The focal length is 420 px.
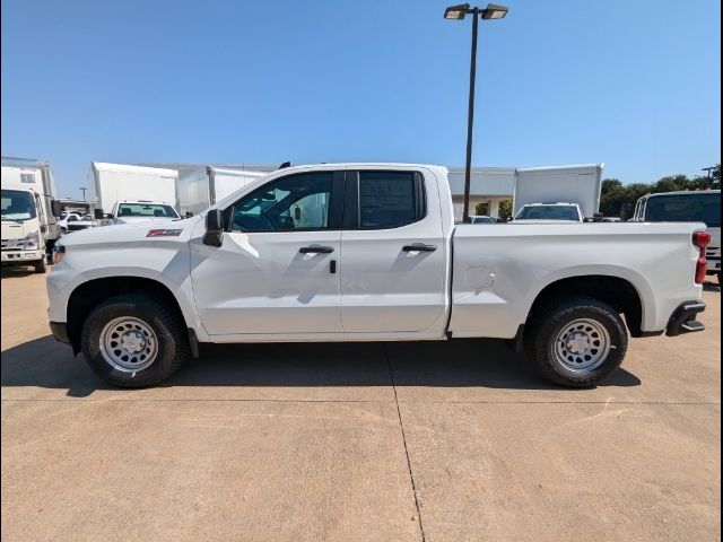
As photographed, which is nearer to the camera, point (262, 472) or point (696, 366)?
point (262, 472)

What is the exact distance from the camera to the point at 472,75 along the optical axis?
35.2 feet

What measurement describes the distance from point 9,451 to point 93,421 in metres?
0.48

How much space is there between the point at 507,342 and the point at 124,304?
3.46m

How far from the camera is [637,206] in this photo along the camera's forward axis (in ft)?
37.4

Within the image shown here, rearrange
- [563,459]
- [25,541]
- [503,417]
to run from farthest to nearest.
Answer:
[503,417], [563,459], [25,541]

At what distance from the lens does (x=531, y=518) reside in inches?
84.8

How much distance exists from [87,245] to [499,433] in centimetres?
359

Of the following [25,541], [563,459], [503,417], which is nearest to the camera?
[25,541]

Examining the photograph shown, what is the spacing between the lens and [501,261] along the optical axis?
3.50 metres

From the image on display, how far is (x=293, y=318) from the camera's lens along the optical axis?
352cm

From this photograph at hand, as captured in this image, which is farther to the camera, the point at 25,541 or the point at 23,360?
the point at 23,360

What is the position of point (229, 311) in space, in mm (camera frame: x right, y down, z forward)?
(-1111, 338, 3506)

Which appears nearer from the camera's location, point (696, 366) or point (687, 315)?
point (687, 315)

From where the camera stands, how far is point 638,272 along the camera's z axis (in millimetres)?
3498

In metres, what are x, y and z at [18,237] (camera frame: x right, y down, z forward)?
(-8.44, -0.82, 10.23)

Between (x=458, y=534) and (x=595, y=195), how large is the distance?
1529 centimetres

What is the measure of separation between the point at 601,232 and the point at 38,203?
13.5 metres

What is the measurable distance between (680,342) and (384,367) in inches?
146

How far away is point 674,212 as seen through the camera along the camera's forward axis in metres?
9.98

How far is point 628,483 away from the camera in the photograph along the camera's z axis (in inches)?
95.0

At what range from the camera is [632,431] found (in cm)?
296

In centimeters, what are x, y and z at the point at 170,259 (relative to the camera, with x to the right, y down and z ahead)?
(-160, -10, 346)
